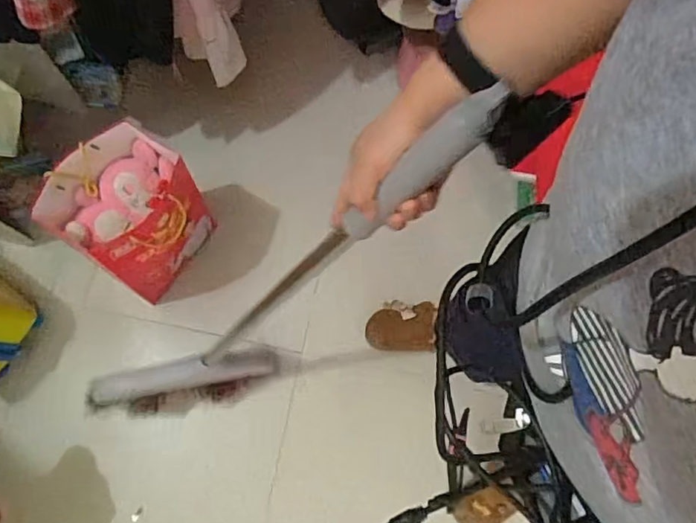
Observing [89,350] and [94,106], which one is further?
[94,106]

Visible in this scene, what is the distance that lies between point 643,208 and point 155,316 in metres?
1.225

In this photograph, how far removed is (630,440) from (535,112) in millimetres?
297

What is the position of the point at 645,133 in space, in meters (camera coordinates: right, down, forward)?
(0.107, -0.046, 0.199)

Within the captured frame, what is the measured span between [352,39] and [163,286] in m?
0.787

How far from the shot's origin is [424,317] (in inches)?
48.66

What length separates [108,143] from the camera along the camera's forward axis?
100.3cm

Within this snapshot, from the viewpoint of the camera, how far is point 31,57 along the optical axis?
1.252 metres

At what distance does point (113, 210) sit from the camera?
3.385 feet

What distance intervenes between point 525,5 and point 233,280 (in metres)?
1.134

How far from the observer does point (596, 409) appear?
9.76 inches

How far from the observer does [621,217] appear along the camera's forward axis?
20.7 cm

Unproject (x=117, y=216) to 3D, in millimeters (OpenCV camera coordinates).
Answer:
(-434, -85, 1023)

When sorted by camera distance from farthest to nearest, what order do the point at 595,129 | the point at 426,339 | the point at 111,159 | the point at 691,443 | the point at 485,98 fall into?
1. the point at 426,339
2. the point at 111,159
3. the point at 485,98
4. the point at 595,129
5. the point at 691,443

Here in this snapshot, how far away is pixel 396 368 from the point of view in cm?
128.7

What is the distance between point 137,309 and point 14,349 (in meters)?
0.259

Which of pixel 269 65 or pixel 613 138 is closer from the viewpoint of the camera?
pixel 613 138

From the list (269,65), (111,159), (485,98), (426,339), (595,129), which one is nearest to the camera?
(595,129)

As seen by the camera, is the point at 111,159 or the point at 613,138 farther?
the point at 111,159

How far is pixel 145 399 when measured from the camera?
1093mm

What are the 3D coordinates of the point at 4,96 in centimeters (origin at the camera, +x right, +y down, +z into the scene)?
(-64.1, -30.7, 100.7)

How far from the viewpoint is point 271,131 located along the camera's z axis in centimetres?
146.6

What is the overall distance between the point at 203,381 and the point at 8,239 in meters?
0.670
